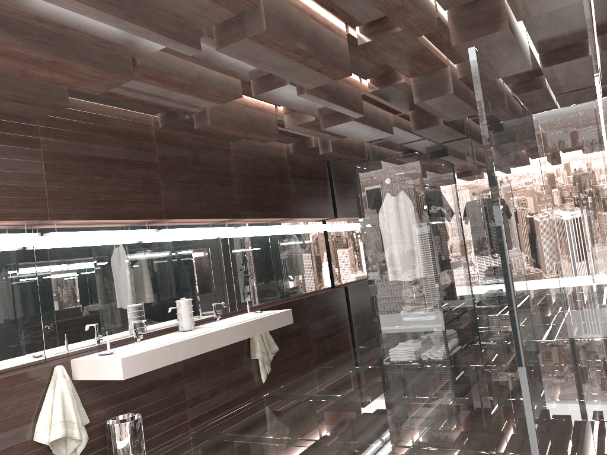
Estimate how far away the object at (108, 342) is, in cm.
364.1
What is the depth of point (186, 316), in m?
4.167
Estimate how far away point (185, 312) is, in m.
4.169
